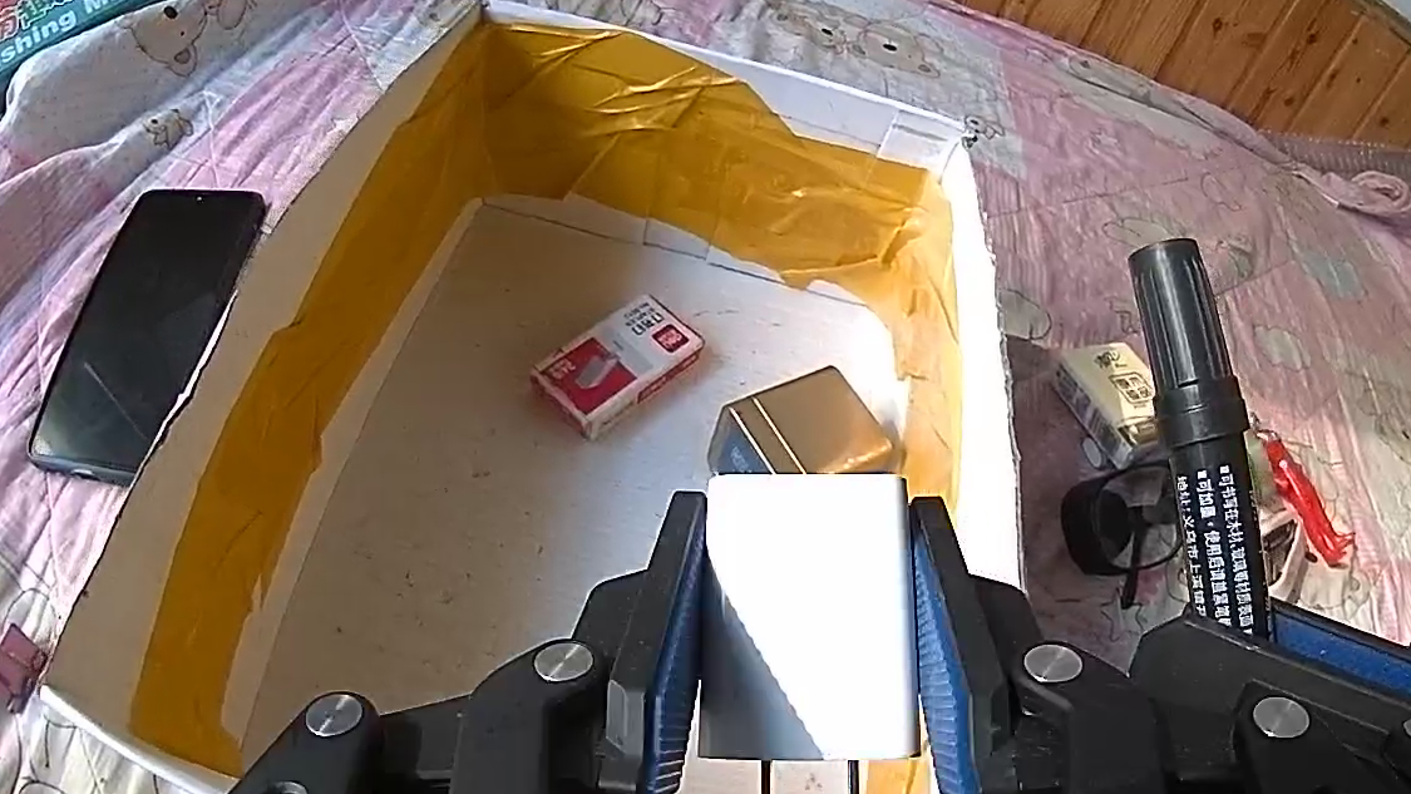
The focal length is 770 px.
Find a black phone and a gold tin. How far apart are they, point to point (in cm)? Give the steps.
Black phone: pixel (143, 333), depth ≈ 26.1 cm
Gold tin: pixel (809, 428), depth ≈ 29.0 cm
Difference across the image ≈ 31.2 cm
Depth difference = 29.0 - 26.1 = 2.9 cm
Total distance = √(difference across the image² + depth difference²) = √(31.2² + 2.9²) = 31.3 cm
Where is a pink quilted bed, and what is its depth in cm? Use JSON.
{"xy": [1282, 220], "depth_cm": 65.3}
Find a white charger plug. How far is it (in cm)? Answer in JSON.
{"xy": [809, 608], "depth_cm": 9.9}
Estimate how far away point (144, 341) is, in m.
0.258
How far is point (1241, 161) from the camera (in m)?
0.710
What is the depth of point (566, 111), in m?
0.332
